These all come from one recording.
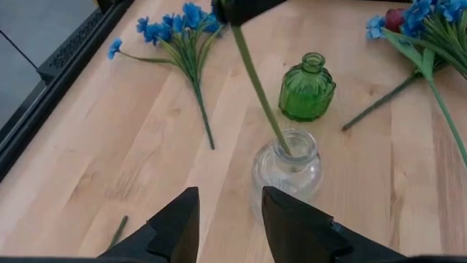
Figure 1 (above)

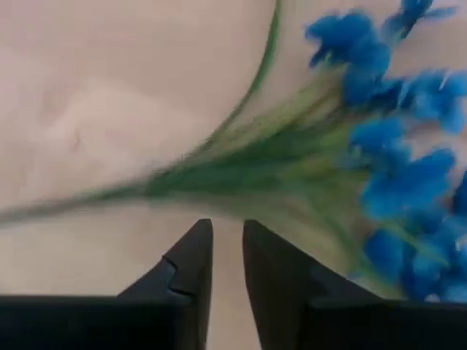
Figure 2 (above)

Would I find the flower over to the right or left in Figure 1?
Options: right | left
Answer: right
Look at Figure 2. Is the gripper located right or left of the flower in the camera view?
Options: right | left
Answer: left
